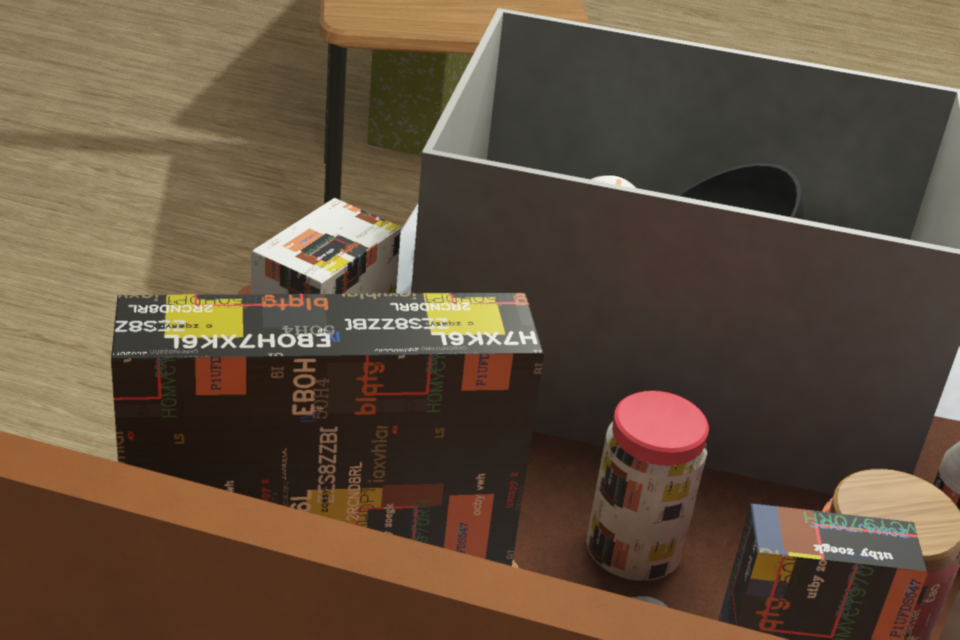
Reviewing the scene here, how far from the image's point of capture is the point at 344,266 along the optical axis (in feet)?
3.169

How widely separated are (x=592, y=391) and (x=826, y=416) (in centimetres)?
16.8

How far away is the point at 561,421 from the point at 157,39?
2.343 metres

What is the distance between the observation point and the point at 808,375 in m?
0.997

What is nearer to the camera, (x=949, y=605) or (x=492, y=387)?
(x=492, y=387)

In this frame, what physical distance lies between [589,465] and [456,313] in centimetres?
38.3

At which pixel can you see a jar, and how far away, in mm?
(647,485), 904 mm

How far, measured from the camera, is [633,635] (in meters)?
0.433

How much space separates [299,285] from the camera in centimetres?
96.0

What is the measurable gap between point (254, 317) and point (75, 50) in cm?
258.7

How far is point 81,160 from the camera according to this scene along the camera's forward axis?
270.6cm

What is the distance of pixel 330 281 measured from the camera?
3.139ft

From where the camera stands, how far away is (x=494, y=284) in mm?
1010

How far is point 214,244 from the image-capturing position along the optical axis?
8.253 ft

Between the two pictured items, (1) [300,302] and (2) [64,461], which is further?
(1) [300,302]

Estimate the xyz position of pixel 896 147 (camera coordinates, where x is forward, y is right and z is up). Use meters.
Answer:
(1.161, 0.341, 0.141)

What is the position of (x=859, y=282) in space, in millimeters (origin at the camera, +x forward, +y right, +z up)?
(948, 253, 25)

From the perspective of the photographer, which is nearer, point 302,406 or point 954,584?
point 302,406
